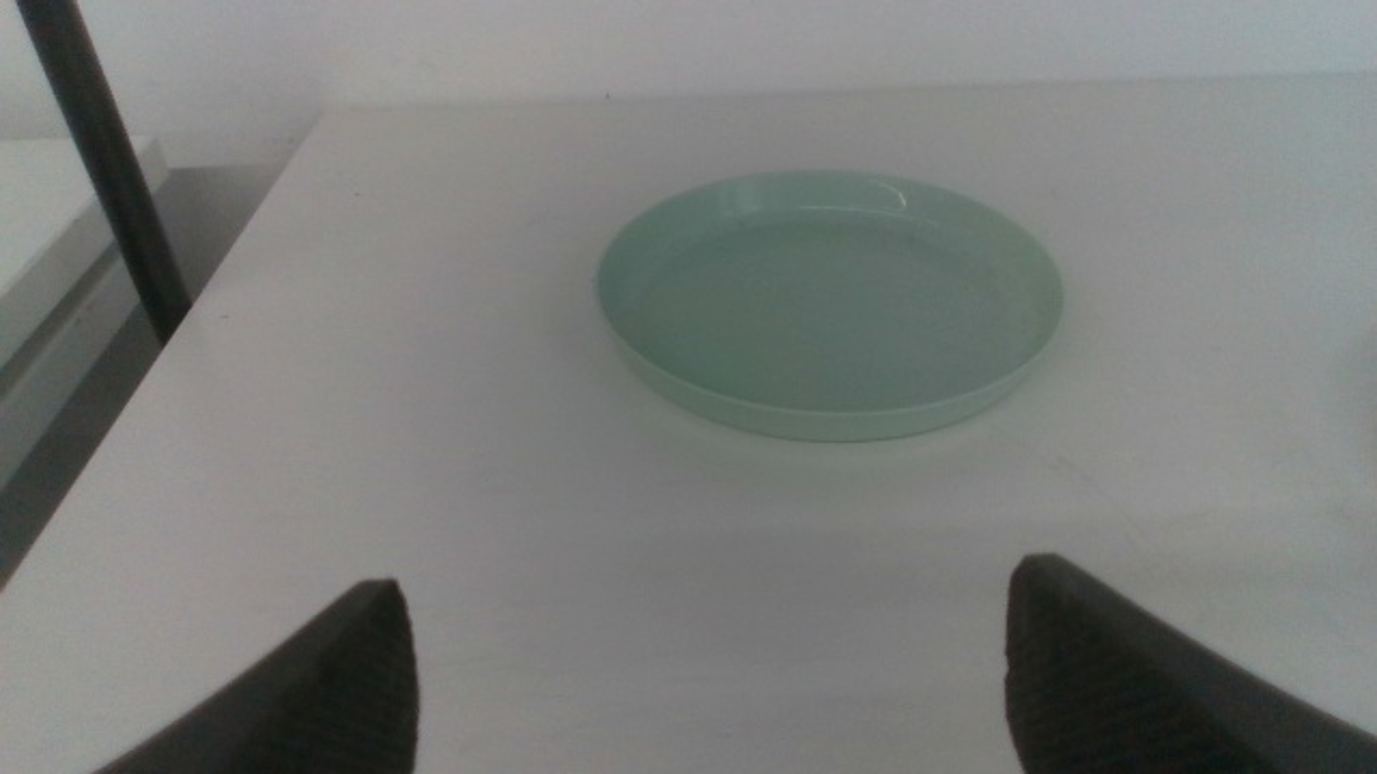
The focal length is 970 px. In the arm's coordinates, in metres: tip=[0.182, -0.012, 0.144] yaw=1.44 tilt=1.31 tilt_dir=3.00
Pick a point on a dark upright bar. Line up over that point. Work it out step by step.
Dark upright bar: pixel (108, 173)
Spot straight below the gripper: below the picture
Offset right in the picture ~ -0.227 m
Offset up in the picture ~ 0.282 m
Picture right, in the arm's axes = (cos(yaw), sin(yaw)) = (cos(1.44), sin(1.44)) = (0.130, 0.991)
Picture up, in the arm's axes = (-sin(yaw), cos(yaw)) = (-0.991, 0.130)
Move = offset right * picture right + offset up * picture up = -0.227 * (0.130, 0.991) + 0.282 * (-0.991, 0.130) = (-0.309, -0.188) m
Target = tip + move = (0.182, -0.012) + (-0.309, -0.188) = (-0.127, -0.200) m
Distance to move = sqrt((-0.309)**2 + (-0.188)**2) = 0.362 m
Lined up to begin with (within 0.02 m)? 0.362 >= 0.02, so no
